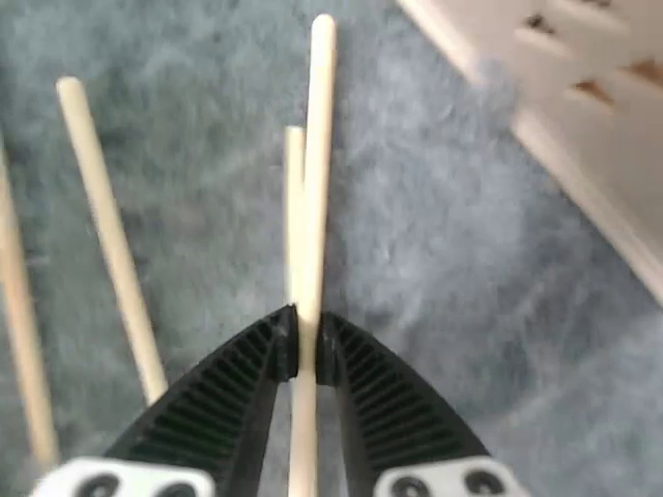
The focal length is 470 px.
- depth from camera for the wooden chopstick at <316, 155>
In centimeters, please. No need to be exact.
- I'd estimate 13 cm.
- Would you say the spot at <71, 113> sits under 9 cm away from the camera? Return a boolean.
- false
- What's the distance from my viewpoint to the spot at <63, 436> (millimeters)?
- It's roughly 143 mm from the lens.
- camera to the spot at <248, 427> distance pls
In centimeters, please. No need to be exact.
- 9 cm or so.
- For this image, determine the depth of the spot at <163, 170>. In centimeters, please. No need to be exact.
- I'd estimate 13 cm.
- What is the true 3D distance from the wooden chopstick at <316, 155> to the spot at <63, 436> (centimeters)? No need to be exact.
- Roughly 11 cm.
